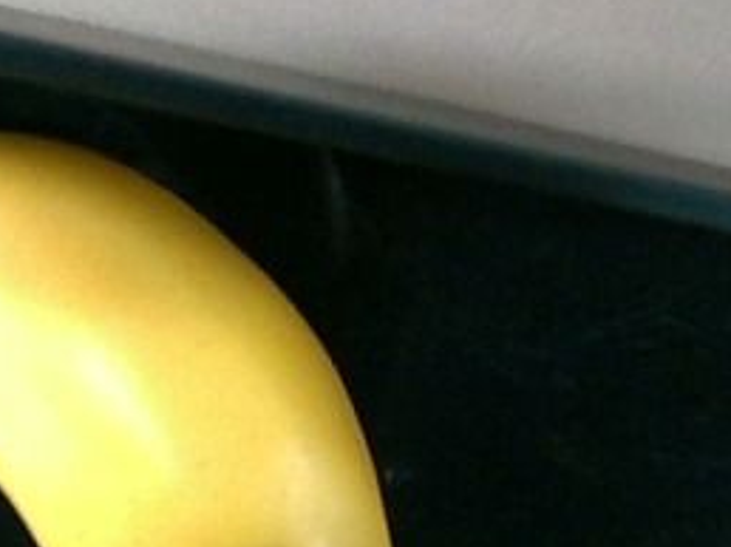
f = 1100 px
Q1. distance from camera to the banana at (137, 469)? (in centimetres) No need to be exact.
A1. 11 cm

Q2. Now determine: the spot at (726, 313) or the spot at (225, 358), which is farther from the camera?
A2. the spot at (726, 313)

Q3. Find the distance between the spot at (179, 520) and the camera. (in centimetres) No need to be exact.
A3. 11 cm

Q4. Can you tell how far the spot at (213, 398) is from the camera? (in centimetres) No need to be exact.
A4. 11 cm

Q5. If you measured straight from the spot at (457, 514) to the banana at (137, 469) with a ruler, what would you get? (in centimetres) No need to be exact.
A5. 14 cm

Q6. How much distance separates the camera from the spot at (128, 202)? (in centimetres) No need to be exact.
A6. 11 cm

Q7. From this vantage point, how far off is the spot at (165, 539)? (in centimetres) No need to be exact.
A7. 11 cm

